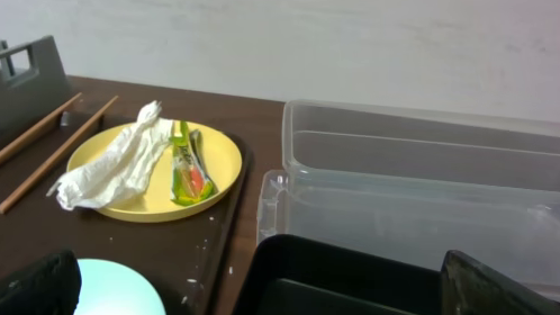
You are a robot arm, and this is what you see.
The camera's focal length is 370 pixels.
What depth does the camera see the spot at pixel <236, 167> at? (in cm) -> 40.2
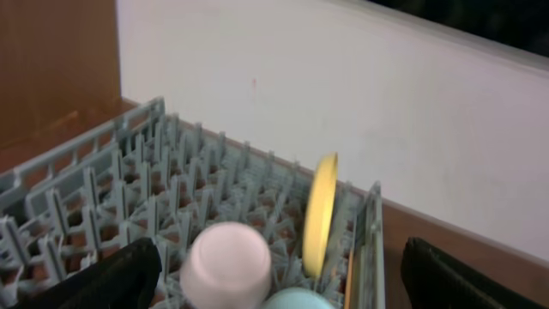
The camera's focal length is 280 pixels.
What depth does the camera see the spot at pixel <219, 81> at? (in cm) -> 64.8
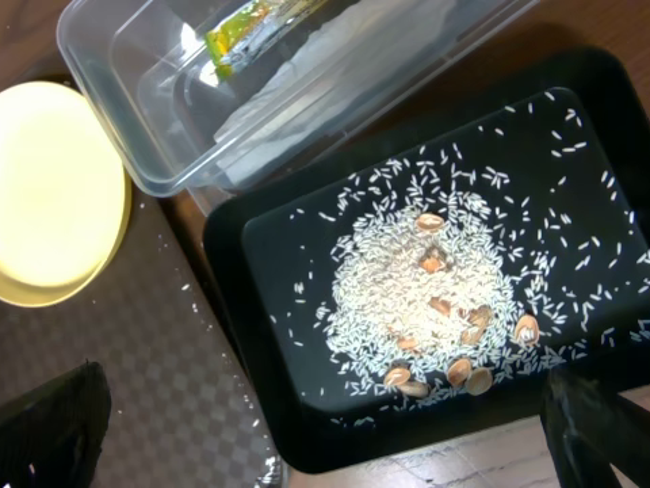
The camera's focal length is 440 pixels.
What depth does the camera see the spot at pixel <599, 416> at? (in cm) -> 7.7
